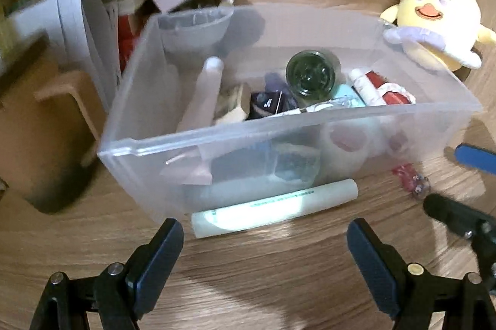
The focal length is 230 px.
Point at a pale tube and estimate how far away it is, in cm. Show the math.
Location: (304, 202)
Edge pixels: (272, 196), (278, 222)
Span in the image = sqrt((278 - 272)**2 + (222 - 196)**2) = 27 px
Real span ~ 1.5 cm
Depth = focal length * real span / span in the image = 230 * 1.5 / 27 = 12.8 cm
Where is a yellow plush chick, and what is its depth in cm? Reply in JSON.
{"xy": [417, 10], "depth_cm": 24.3}
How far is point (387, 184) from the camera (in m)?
0.165
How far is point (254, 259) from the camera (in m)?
0.127
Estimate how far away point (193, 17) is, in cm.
17.1
